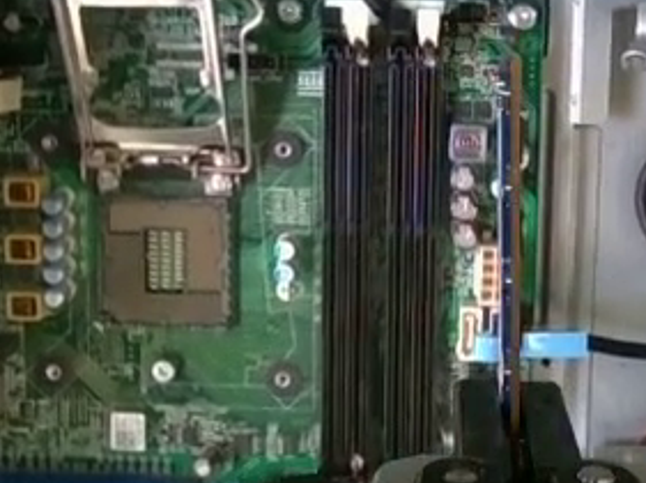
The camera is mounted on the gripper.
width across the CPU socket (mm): 41
